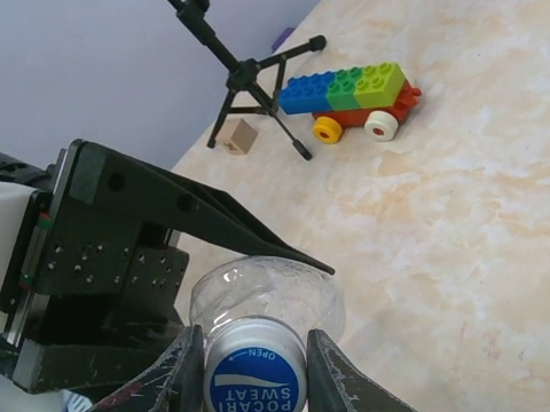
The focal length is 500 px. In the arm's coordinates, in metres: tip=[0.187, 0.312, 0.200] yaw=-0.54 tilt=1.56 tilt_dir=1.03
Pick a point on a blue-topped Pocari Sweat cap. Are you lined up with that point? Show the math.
Blue-topped Pocari Sweat cap: at (254, 385)
Where the gripper would land if lowered vertically: (259, 338)
Offset right in the image: about 0.003 m
Offset up in the image: about -0.018 m
Image right, in the arm's axes = (cos(yaw), sin(yaw)) = (cos(-0.54), sin(-0.54)) = (0.858, -0.514)
Image up, in the arm's axes = (-sin(yaw), cos(yaw)) = (0.514, 0.858)
Move = offset right * image right + offset up * image up = 0.003 * (0.858, -0.514) + (-0.018) * (0.514, 0.858) = (-0.007, -0.017) m
Goal = tip + move = (0.187, 0.312) + (-0.007, -0.017) = (0.180, 0.295) m
Length of the move = sqrt((-0.007)^2 + (-0.017)^2) = 0.018 m
Lined up (within 0.02 m)? 0.018 < 0.02, so yes
